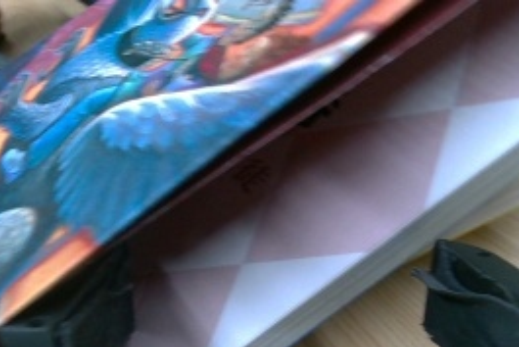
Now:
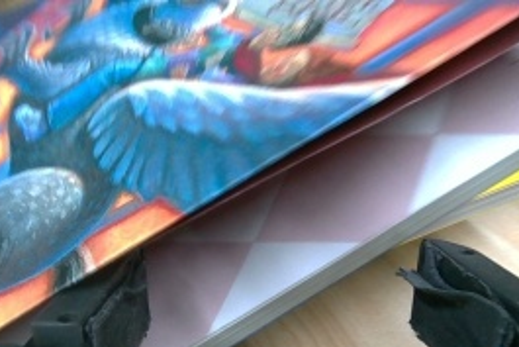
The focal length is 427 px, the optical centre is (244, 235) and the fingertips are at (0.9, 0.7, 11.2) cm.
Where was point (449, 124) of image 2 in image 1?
[470, 92]
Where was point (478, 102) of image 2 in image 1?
[508, 58]
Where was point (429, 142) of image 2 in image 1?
[446, 118]
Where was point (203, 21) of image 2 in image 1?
[179, 34]
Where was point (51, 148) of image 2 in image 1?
[24, 187]
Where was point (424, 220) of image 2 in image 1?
[452, 214]
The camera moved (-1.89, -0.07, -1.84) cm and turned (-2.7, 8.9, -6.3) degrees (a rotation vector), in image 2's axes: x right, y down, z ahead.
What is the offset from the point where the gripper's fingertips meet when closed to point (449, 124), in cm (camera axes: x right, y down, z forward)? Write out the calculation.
Match in image 1: (470, 92)
Lens distortion: small
With the camera's turn undone = (470, 92) rotated by (2.7, -8.9, 6.3) degrees = (408, 101)
Disparity in x = 408 − 449 = -41 px
Pixels from centre = 408 − 244 = 164 px
Depth = (focal length × move right − pixels from centre × move ahead) ÷ disparity = (427 × (-1.89) − 164 × (-1.84)) ÷ (-41) = (-807.03 − (-301.76)) ÷ (-41) = -505.27 ÷ (-41) = 12.3 cm
Right of the camera = (x − centre x) × depth ÷ focal length = (449 − 244) × 12.3 ÷ 427 = 5.9 cm
Down from the camera = (y − centre y) × depth ÷ focal length = (124 − 235) × 12.3 ÷ 427 = -3.2 cm
From the fingertips = (right, down, depth) − fingertips = (5.9, -3.2, 12.3) − (0.9, 0.7, 11.2) = (5.0, -3.9, 1.1) cm
Is that point where the fingertips would close? no
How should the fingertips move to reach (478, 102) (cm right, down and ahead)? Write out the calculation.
Match in image 1: (508, 58)
Lens distortion: small
With the camera's turn undone = (508, 58) rotated by (2.7, -8.9, 6.3) degrees = (445, 74)
Disparity in x = 445 − 478 = -33 px
Pixels from centre = 445 − 244 = 201 px
Depth = (focal length × move right − pixels from centre × move ahead) ÷ disparity = (427 × (-1.89) − 201 × (-1.84)) ÷ (-33) = (-807.03 − (-369.84)) ÷ (-33) = -437.19 ÷ (-33) = 13.2 cm
Right of the camera = (x − centre x) × depth ÷ focal length = (478 − 244) × 13.2 ÷ 427 = 7.2 cm
Down from the camera = (y − centre y) × depth ÷ focal length = (102 − 235) × 13.2 ÷ 427 = -4.1 cm
From the fingertips = (right, down, depth) − fingertips = (7.2, -4.1, 13.2) − (0.9, 0.7, 11.2) = (6.3, -4.8, 2.0) cm
Is that point where the fingertips would close? no
